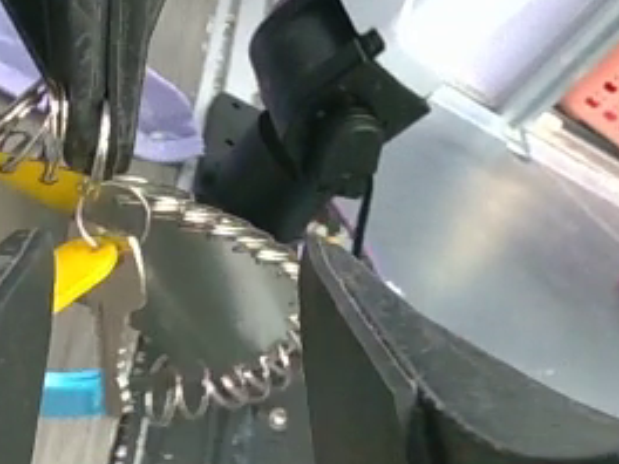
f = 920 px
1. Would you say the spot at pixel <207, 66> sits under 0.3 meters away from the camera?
no
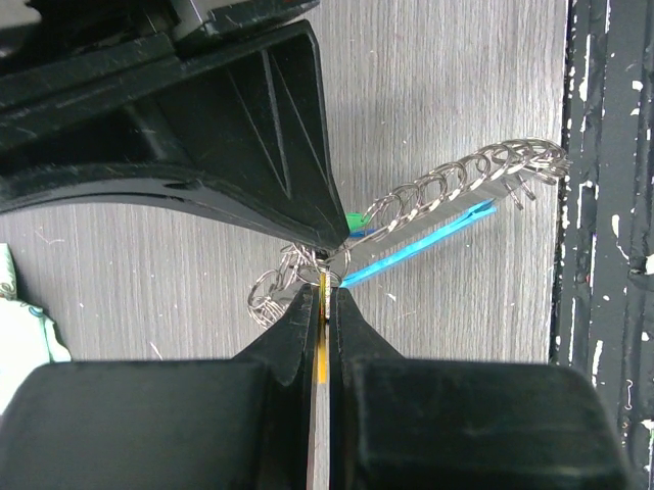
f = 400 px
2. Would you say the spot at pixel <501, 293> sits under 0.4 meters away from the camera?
yes
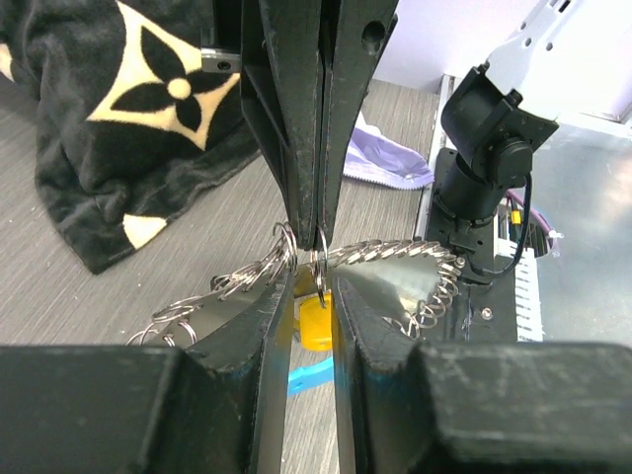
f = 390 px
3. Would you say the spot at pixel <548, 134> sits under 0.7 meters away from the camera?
yes
